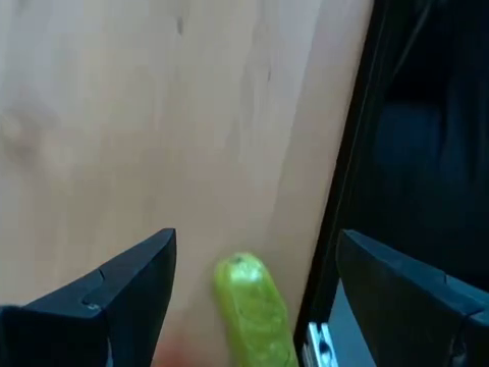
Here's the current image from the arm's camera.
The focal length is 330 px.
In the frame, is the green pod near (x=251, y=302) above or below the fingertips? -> below
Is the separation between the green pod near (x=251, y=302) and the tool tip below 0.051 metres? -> no
